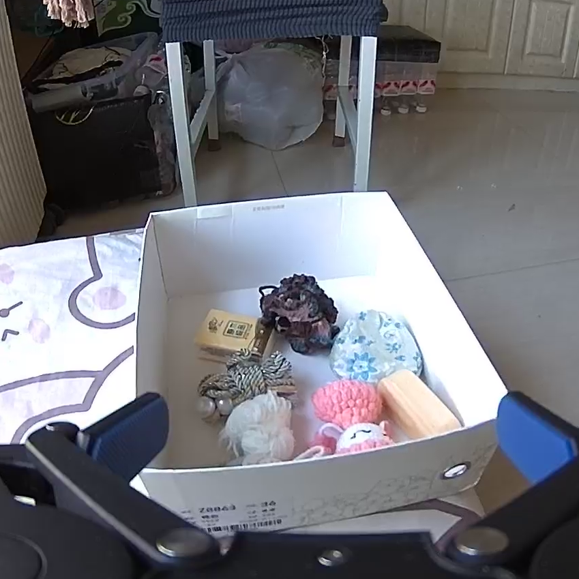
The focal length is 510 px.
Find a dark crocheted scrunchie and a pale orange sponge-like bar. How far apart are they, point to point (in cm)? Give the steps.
Dark crocheted scrunchie: at (298, 310), depth ~ 49.6 cm
Pale orange sponge-like bar: at (418, 401), depth ~ 42.5 cm
Gap across the image ~ 13.1 cm
Depth gap = 49.6 - 42.5 = 7.1 cm
Distance = sqrt(gap across the image**2 + depth gap**2) = sqrt(13.1**2 + 7.1**2) = 14.9 cm
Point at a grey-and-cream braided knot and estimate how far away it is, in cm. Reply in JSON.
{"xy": [248, 378], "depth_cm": 44.6}
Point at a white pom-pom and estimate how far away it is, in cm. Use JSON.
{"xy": [261, 428], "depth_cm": 39.8}
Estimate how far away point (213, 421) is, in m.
0.432
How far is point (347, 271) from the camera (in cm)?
61.2
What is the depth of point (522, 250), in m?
0.966
